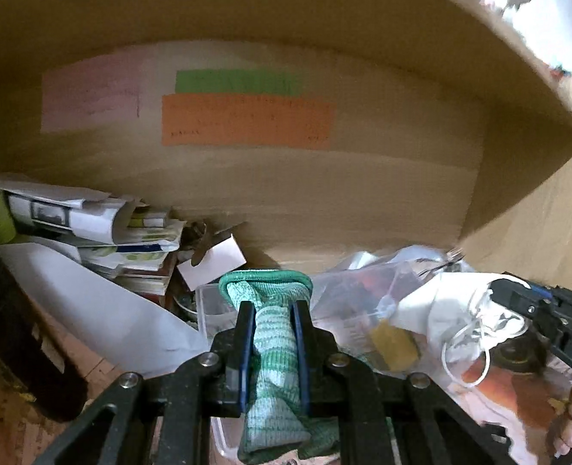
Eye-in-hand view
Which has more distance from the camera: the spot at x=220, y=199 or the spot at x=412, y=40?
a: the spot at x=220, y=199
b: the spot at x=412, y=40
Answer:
a
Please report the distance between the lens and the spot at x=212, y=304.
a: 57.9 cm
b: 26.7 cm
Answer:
b
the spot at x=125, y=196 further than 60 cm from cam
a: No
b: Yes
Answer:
a
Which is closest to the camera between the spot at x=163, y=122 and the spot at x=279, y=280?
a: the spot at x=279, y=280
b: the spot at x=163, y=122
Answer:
a
